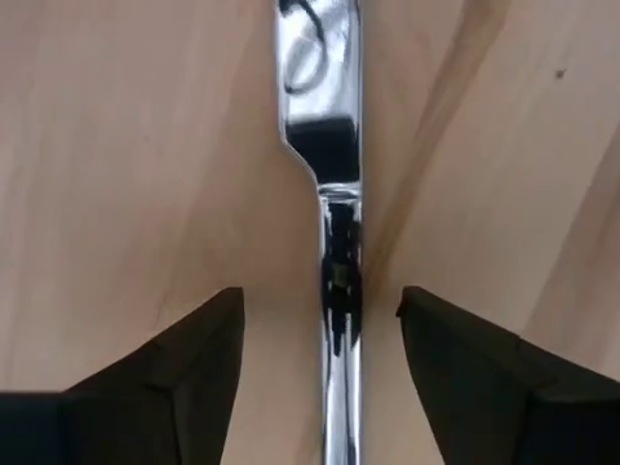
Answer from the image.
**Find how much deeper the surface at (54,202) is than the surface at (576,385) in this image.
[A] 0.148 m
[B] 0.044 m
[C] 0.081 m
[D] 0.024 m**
B

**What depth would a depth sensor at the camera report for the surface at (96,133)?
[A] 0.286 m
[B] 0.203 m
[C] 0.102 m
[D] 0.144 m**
C

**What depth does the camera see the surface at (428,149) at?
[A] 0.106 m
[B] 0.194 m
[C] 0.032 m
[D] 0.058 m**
A

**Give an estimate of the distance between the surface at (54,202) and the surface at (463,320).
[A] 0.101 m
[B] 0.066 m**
A

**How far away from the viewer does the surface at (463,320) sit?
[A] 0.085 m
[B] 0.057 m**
A

